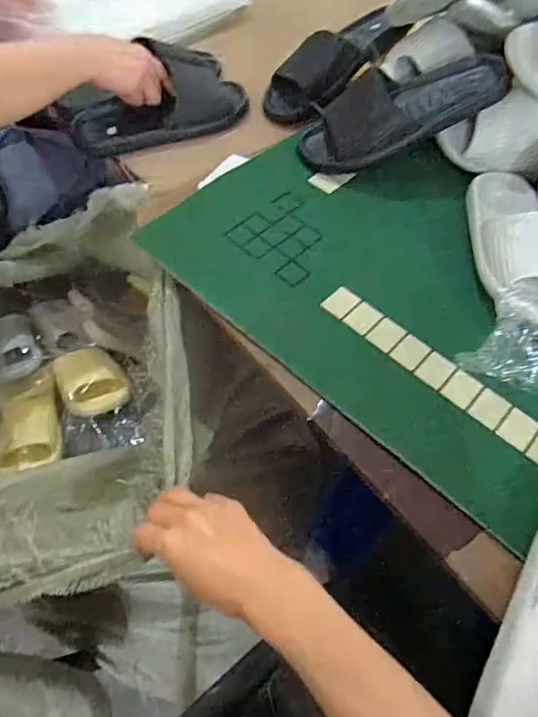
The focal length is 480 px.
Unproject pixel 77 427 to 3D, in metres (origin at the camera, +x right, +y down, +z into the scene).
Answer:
(-0.285, 0.103, 0.716)

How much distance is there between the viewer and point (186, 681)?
2.613ft

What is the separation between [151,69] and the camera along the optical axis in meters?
0.675

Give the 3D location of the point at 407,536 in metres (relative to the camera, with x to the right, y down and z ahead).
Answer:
(0.118, 0.152, 0.409)

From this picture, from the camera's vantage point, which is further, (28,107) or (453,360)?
(28,107)

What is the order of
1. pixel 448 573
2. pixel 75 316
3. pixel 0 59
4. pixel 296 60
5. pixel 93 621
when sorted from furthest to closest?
pixel 75 316 → pixel 93 621 → pixel 296 60 → pixel 0 59 → pixel 448 573

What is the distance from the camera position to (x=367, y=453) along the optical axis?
0.434m

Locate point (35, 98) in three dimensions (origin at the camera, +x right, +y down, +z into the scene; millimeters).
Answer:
(-294, -328, 604)

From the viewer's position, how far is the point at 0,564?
36.8 centimetres

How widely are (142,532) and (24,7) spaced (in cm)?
95.3

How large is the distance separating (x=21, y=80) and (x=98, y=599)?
774mm

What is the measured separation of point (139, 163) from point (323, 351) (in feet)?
1.405

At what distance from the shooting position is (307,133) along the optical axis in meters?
0.681

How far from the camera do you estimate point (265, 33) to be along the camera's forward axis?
927 mm

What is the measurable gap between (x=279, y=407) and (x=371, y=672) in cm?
23.7

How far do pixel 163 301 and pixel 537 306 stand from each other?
0.394m

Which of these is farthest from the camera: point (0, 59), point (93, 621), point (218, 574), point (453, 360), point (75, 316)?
point (75, 316)

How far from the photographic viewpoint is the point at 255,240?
577 millimetres

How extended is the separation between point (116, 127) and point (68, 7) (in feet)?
1.238

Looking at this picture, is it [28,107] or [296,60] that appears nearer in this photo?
[28,107]

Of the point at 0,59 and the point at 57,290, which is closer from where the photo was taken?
the point at 0,59

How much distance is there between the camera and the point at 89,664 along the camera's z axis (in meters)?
0.792

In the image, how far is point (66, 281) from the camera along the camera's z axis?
2.860 feet
